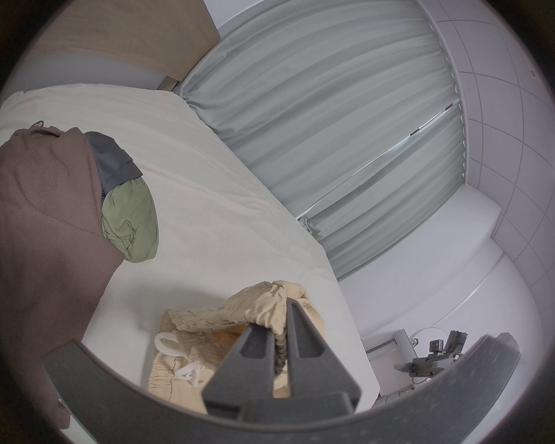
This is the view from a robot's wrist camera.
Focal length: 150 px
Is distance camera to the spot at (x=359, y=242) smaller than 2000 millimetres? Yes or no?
Yes.

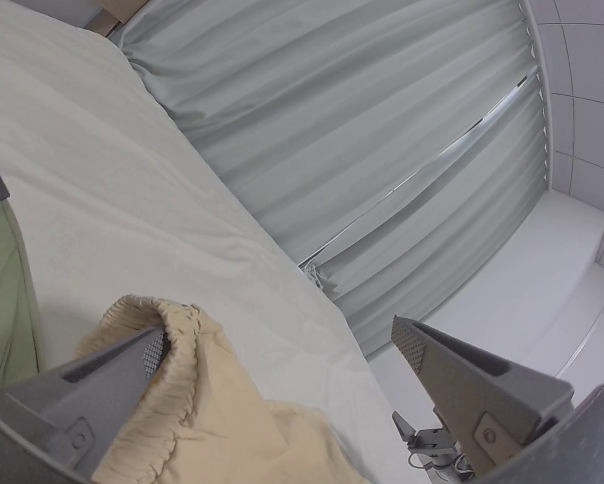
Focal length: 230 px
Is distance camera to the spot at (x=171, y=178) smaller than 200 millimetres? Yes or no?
No.

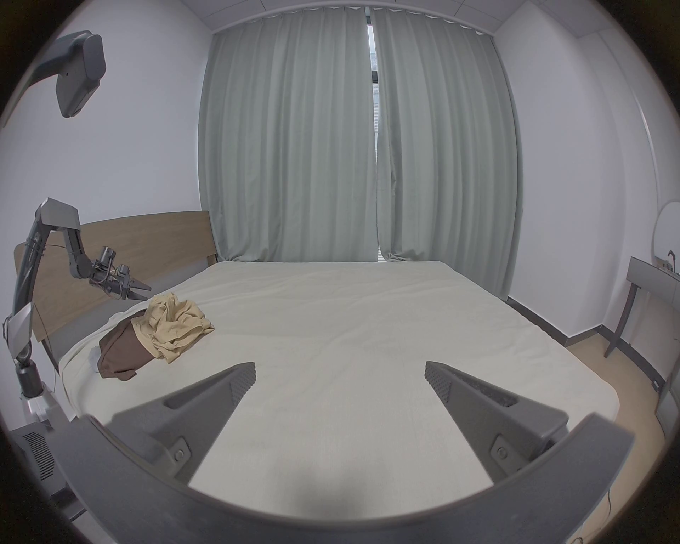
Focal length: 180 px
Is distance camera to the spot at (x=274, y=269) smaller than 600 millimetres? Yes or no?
No.

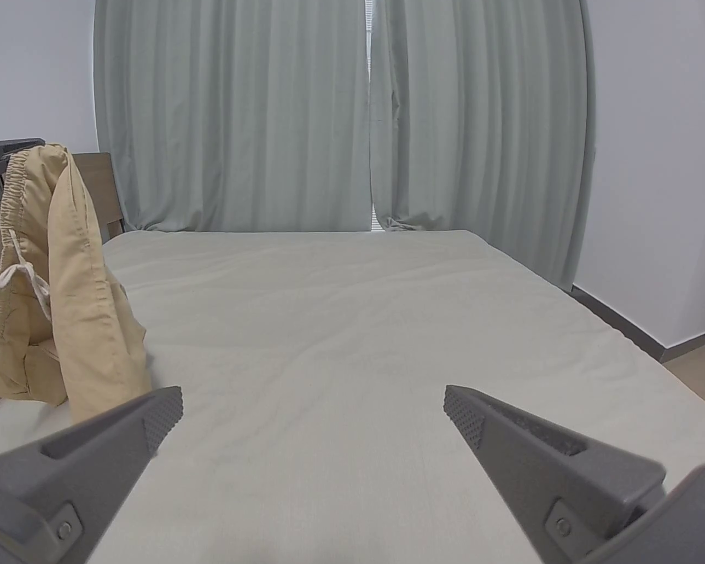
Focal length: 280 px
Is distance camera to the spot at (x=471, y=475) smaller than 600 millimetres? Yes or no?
Yes.

